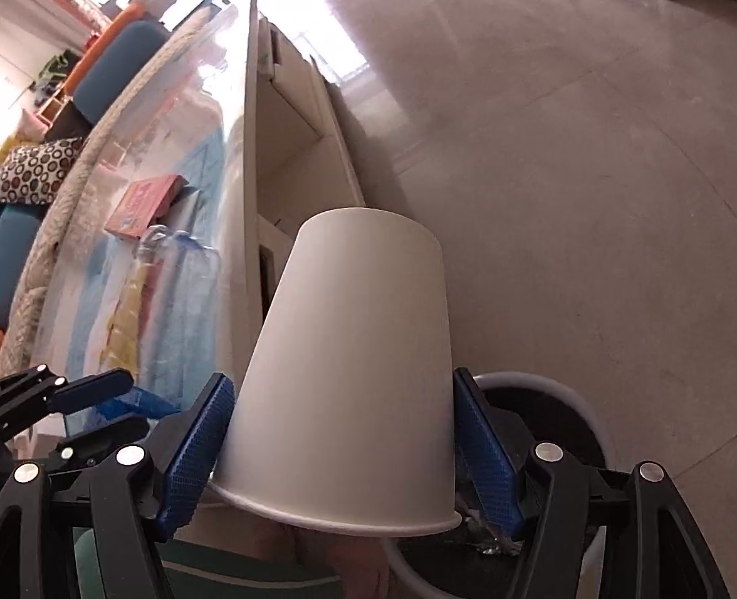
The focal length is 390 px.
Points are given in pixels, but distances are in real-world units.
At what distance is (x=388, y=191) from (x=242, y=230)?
0.60 meters

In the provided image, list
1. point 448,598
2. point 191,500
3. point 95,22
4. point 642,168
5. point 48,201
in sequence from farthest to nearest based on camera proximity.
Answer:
point 95,22
point 48,201
point 642,168
point 448,598
point 191,500

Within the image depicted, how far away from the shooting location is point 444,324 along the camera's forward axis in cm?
11.6

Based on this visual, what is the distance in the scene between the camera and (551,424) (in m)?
0.35

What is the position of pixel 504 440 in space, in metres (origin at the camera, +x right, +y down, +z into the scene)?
(0.034, 0.034, 0.085)

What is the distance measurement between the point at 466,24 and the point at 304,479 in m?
1.32

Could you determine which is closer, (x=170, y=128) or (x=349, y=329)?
(x=349, y=329)

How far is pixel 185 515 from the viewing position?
0.235 ft

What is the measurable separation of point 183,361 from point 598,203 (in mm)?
678

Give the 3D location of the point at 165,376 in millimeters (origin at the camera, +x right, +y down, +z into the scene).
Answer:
(-161, 63, 272)

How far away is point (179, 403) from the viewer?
0.819 feet

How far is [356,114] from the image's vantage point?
1037 mm

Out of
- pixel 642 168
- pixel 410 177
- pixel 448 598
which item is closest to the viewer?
pixel 448 598

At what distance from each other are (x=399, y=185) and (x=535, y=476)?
82.7cm

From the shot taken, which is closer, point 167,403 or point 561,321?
point 167,403

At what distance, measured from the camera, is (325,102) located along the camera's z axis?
39.38 inches

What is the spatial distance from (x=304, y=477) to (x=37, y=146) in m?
2.88

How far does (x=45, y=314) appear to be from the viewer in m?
0.61

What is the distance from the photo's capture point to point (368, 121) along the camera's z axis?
3.282ft

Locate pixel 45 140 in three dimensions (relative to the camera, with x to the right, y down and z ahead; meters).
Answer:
(-2.253, -1.104, 1.805)

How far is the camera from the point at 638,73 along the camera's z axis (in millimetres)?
608

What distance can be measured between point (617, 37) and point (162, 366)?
1170 millimetres

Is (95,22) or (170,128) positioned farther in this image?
(95,22)
